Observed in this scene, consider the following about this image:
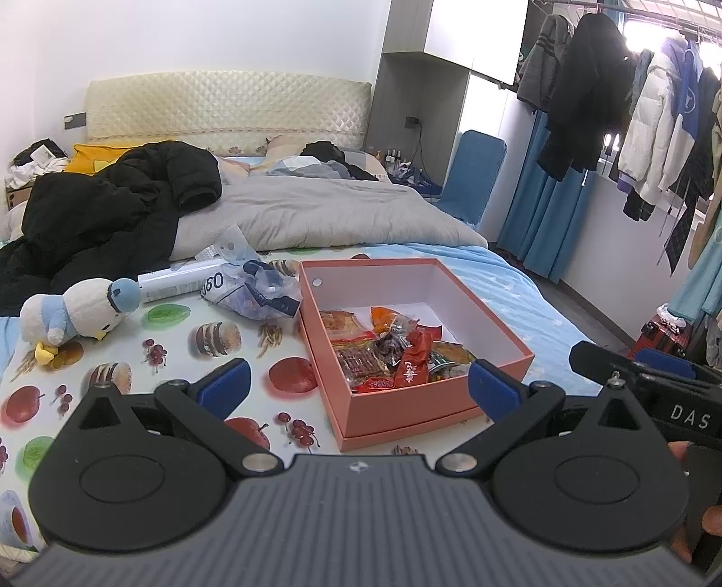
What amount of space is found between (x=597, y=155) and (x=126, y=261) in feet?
5.88

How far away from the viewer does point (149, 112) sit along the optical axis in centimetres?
146.6

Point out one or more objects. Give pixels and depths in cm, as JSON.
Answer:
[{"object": "crumpled plastic bag", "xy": [259, 289], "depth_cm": 59.8}, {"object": "blue star sheet", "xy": [533, 294], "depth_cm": 93.3}, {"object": "grey quilt", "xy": [325, 211], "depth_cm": 99.0}, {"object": "fruit-print cloth", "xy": [189, 356], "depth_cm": 51.8}]

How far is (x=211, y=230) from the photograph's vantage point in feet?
2.57

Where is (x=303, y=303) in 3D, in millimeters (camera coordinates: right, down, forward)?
(-103, 35, 604)

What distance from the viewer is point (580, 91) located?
3.300ft

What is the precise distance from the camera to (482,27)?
4.881 ft

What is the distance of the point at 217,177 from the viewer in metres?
0.85

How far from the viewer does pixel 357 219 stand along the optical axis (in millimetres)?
990

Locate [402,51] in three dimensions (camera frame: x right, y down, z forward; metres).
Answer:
(0.246, -1.378, 1.656)

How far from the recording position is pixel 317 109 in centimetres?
187.8

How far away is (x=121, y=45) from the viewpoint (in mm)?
1208

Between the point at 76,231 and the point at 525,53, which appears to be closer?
the point at 76,231

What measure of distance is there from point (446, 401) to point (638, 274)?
210.7 centimetres

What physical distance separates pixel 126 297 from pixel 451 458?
1.978 ft

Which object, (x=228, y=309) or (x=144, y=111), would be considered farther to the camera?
(x=144, y=111)

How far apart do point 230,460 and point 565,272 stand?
267.6cm

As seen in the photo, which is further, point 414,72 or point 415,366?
point 414,72
